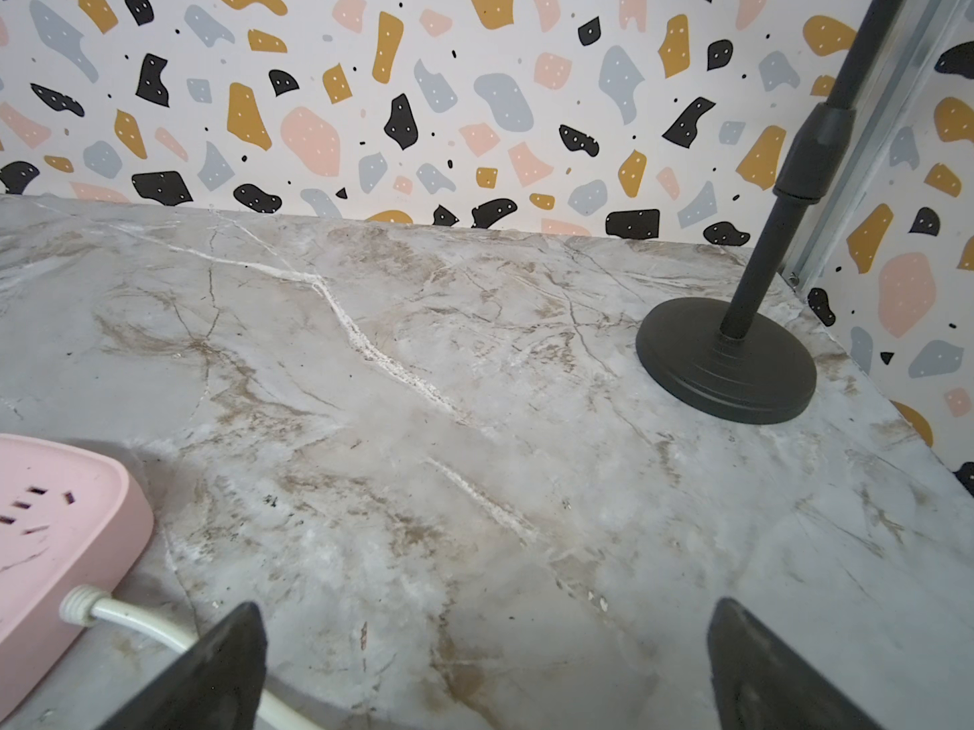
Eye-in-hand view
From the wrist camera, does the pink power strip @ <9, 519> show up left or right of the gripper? left
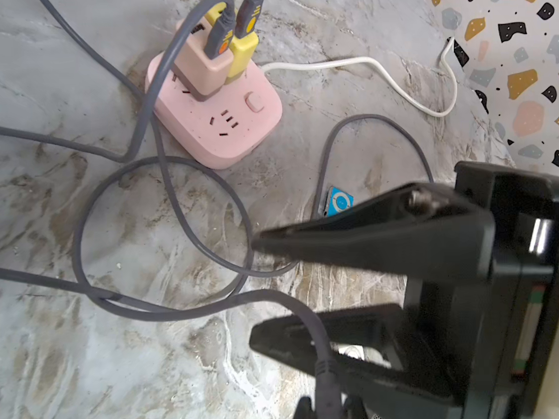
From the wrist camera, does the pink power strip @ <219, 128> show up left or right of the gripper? left
